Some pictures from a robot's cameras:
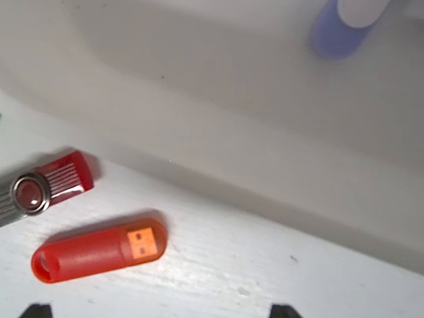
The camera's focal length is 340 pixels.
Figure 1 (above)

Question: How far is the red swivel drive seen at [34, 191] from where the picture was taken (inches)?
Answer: 5.4 inches.

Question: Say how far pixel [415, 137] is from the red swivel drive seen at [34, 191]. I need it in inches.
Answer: 6.2 inches.

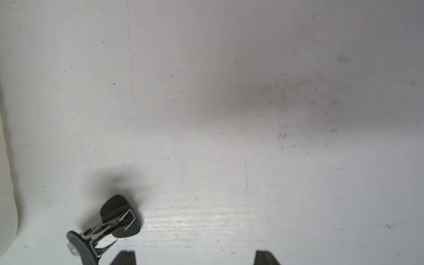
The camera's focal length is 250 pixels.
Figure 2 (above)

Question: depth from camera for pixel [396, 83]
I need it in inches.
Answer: 5.6 inches.

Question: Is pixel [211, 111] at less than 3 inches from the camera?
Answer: No.

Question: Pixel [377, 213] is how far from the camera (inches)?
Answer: 6.2 inches.

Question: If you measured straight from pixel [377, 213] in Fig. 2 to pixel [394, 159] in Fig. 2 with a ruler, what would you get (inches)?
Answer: 1.2 inches.

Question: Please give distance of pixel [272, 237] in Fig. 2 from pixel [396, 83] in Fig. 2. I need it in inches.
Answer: 4.2 inches.

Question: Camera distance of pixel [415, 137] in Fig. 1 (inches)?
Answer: 6.0 inches.

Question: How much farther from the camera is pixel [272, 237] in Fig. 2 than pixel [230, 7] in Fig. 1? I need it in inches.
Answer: 1.2 inches.

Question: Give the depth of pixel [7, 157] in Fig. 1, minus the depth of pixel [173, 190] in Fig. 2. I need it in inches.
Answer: -0.9 inches.

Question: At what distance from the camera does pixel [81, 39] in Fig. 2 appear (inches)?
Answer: 5.9 inches.

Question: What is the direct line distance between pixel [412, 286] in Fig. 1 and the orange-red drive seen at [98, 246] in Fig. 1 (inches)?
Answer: 5.2 inches.

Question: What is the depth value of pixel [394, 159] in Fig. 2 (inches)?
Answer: 5.9 inches.

